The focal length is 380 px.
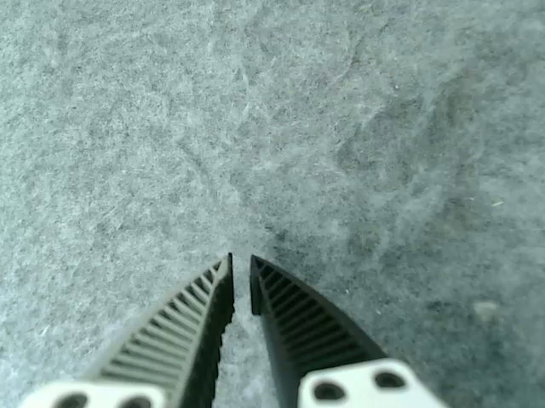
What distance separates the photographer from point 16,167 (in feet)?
0.627

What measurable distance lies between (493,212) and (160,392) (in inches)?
5.04

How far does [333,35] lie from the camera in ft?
0.553

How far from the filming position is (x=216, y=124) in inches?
6.82

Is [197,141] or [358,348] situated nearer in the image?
[358,348]

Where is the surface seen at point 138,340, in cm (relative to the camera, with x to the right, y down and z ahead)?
(-3.2, 3.2, 9.1)

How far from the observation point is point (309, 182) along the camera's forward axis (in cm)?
15.9

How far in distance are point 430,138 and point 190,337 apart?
0.117m

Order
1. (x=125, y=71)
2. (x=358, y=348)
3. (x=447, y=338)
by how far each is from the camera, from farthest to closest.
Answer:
(x=125, y=71) > (x=447, y=338) > (x=358, y=348)

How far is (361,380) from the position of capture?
0.242 feet

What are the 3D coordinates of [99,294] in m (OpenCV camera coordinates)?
(-0.076, 0.039, 0.171)

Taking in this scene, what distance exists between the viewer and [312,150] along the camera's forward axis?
0.531 ft

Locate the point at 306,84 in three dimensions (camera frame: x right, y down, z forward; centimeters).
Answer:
(1.5, -5.4, 16.8)

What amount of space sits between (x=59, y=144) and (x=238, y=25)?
4.10 inches

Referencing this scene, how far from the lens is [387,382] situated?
7.6cm

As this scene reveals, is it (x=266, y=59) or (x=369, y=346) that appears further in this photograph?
(x=266, y=59)

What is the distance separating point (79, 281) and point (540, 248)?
7.30 inches

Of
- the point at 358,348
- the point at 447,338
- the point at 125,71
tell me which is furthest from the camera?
the point at 125,71

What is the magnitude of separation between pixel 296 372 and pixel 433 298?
7.9 centimetres

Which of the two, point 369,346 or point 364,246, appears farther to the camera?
point 364,246

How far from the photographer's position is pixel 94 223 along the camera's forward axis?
17.8cm

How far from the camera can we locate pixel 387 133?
156mm

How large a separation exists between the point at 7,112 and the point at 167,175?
0.320 ft
